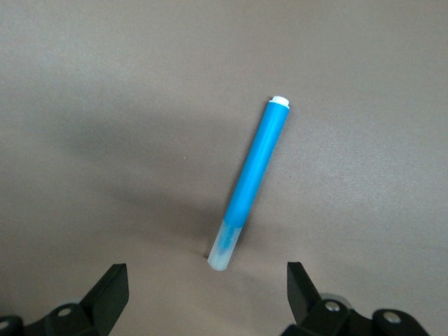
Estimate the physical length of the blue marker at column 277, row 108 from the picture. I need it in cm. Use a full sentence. Based on the photo, the length of the blue marker at column 277, row 108 is estimated at 13.3 cm.
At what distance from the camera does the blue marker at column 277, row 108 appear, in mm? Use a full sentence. In this image, the depth of the blue marker at column 277, row 108 is roughly 185 mm.
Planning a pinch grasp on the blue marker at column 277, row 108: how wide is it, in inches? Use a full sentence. In reality, the blue marker at column 277, row 108 is 0.6 in wide.
